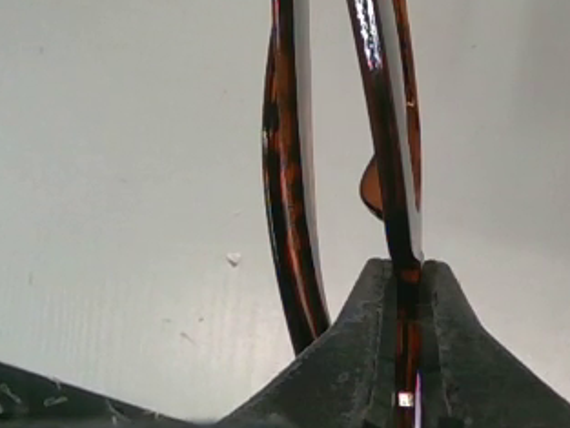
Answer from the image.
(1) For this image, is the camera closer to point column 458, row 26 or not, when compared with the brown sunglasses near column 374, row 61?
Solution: No.
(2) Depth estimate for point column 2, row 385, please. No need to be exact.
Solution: About 37 centimeters.
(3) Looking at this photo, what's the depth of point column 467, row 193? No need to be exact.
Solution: About 26 centimeters.
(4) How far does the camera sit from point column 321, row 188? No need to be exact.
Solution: About 29 centimeters.
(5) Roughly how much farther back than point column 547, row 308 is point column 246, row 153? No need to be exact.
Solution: About 4 centimeters.
